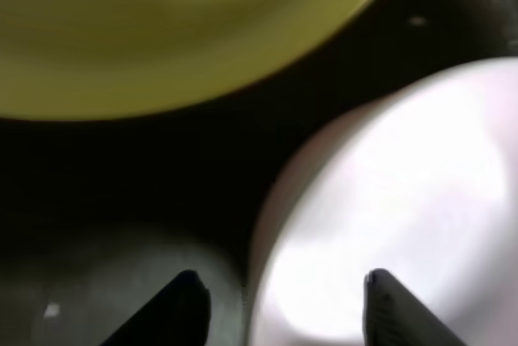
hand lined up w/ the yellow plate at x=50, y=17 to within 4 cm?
No.
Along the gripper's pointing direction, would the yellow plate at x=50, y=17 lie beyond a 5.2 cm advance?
No.
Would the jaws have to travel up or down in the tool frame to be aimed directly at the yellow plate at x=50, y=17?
Up.
